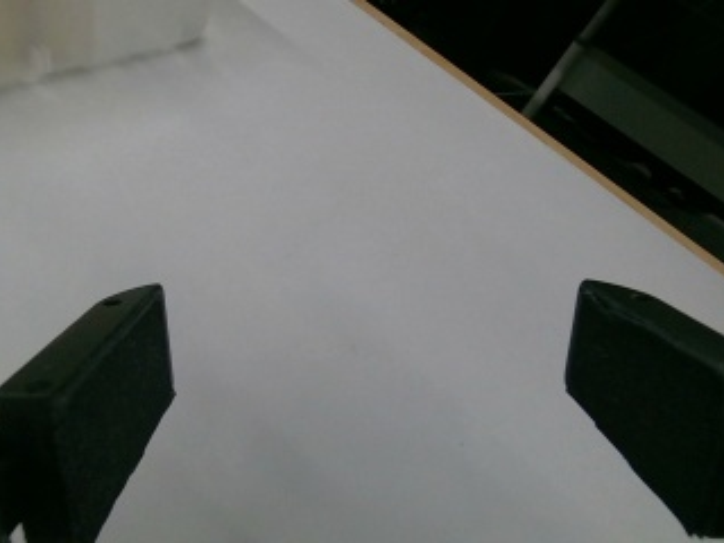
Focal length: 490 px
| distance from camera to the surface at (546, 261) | 29 cm |
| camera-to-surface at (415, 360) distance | 21 cm |
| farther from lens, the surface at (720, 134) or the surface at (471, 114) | the surface at (720, 134) |
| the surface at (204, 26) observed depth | 28 cm |
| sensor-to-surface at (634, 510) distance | 21 cm |
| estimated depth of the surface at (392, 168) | 29 cm |
